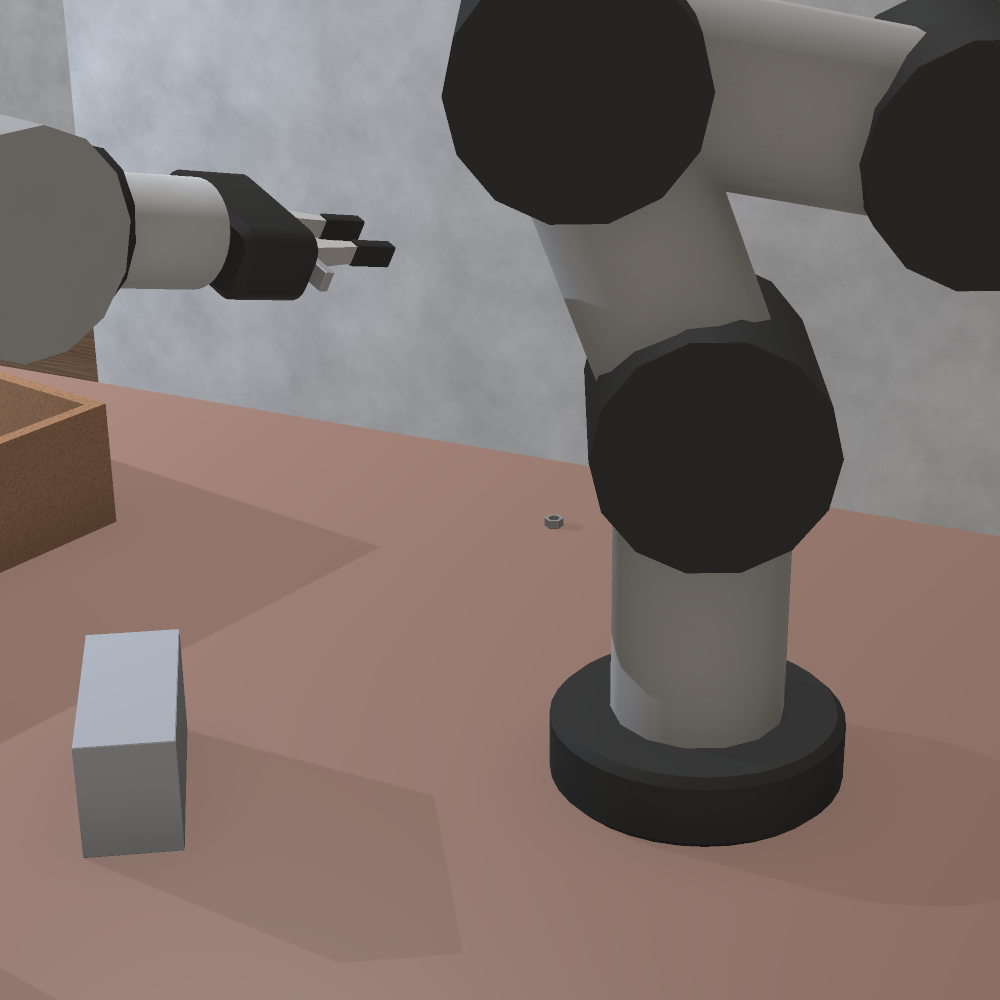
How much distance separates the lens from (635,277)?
2.712 ft

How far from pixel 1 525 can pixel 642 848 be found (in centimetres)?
44.9

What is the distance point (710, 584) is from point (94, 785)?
0.907 ft

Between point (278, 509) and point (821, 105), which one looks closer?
point (821, 105)

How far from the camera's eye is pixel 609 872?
2.902 feet

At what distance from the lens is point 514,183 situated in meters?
0.795

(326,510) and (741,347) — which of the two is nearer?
(741,347)

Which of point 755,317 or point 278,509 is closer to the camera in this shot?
point 755,317

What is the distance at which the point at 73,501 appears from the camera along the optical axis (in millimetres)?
1198

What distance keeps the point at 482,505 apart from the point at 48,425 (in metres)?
0.260

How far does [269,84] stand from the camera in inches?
67.12

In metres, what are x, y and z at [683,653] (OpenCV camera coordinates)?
(0.079, 0.066, 0.893)

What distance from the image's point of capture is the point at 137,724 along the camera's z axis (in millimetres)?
895

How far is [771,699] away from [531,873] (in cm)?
13.3

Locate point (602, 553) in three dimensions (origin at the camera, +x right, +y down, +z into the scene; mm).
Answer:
(58, 31, 1182)

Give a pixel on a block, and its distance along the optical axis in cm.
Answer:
(131,744), 88.0 cm

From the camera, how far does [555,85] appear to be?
0.779 m

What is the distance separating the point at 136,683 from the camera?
92.9 cm
